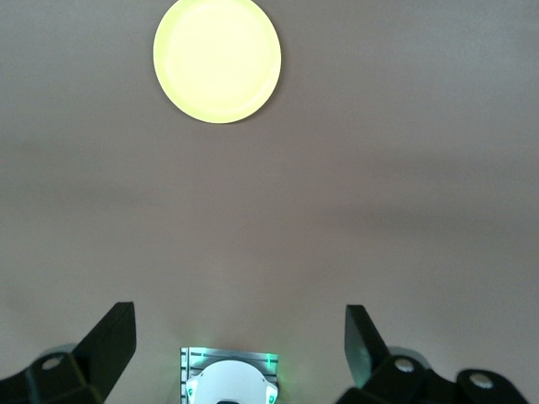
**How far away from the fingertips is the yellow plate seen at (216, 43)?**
44.7 cm.

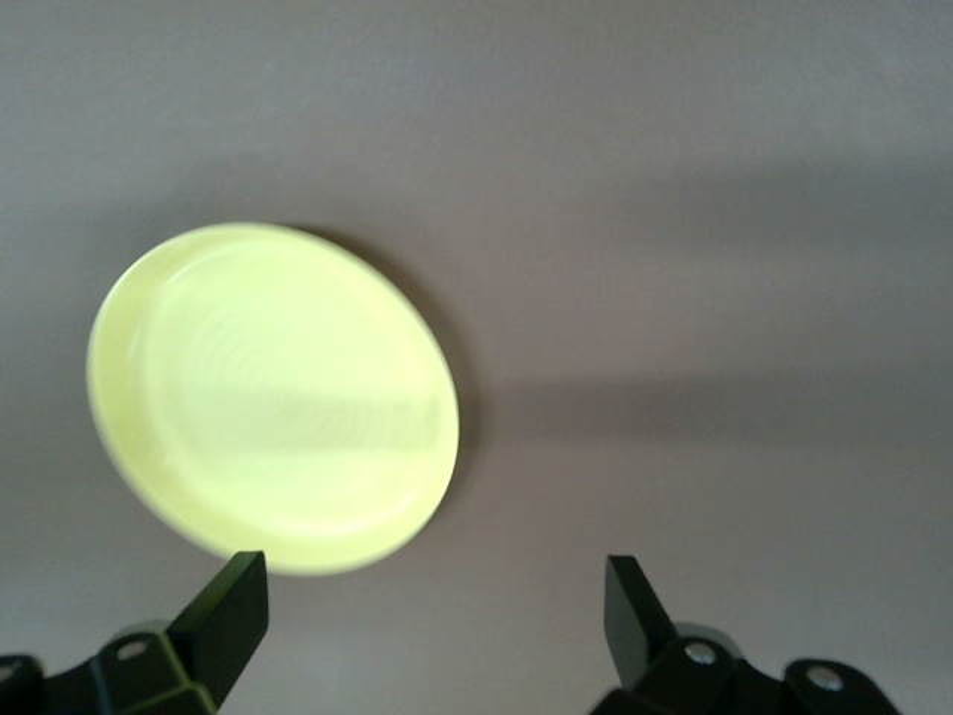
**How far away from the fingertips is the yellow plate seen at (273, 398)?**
16.3 cm.

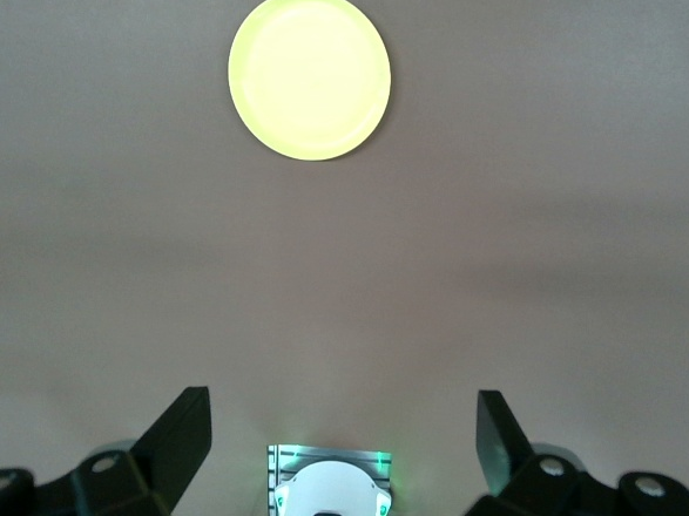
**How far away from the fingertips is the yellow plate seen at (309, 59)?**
44.8 cm.

